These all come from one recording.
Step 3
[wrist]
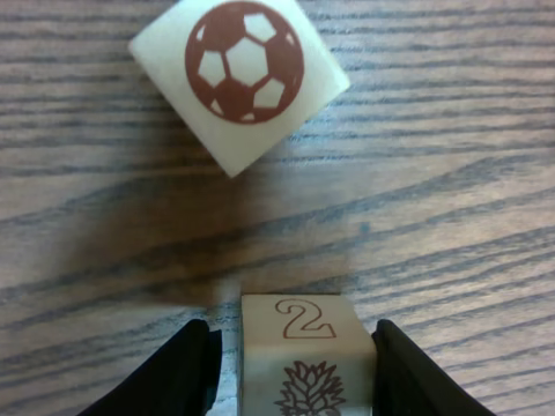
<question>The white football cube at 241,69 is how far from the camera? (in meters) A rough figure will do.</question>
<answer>0.07 metres</answer>
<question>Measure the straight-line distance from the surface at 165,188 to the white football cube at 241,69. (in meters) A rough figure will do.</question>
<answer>0.04 metres</answer>
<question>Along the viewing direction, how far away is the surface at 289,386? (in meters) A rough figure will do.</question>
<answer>0.08 metres</answer>
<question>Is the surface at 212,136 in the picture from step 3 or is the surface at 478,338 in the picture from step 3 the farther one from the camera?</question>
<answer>The surface at 478,338 in the picture from step 3</answer>
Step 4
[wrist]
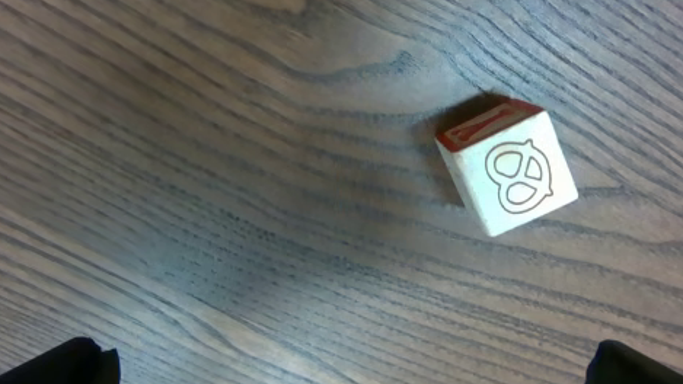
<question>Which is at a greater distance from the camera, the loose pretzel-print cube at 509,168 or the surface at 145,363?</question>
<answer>The surface at 145,363</answer>
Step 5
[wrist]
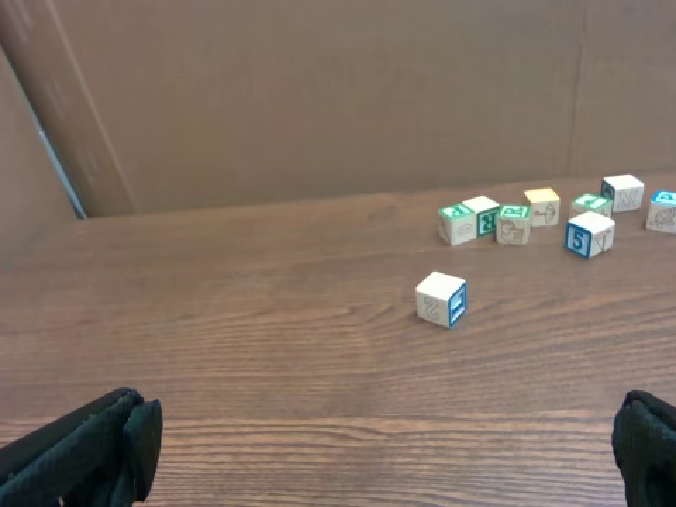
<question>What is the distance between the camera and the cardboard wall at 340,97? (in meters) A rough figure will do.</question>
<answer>0.58 metres</answer>
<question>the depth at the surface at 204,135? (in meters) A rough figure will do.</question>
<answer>0.65 metres</answer>
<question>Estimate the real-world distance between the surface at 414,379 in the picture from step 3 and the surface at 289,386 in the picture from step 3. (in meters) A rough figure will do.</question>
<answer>0.03 metres</answer>
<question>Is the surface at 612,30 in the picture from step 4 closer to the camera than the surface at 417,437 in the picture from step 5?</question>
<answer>Yes</answer>
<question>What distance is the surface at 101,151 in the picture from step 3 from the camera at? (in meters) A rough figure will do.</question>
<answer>0.10 metres</answer>
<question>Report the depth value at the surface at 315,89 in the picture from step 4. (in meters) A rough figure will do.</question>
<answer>0.16 metres</answer>
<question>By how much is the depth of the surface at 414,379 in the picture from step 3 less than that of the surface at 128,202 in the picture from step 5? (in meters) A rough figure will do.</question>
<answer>0.68 metres</answer>
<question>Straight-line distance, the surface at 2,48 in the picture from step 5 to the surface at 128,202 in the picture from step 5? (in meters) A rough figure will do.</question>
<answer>0.25 metres</answer>
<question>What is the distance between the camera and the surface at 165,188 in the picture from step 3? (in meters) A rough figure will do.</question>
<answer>0.10 metres</answer>
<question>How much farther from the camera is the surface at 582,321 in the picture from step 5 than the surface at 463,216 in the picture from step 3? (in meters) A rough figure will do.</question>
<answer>0.23 metres</answer>
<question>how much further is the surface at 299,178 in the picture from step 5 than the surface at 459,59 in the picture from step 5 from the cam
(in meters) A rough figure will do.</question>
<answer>0.13 metres</answer>
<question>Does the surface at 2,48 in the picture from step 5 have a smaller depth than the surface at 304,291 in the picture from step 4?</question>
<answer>No</answer>
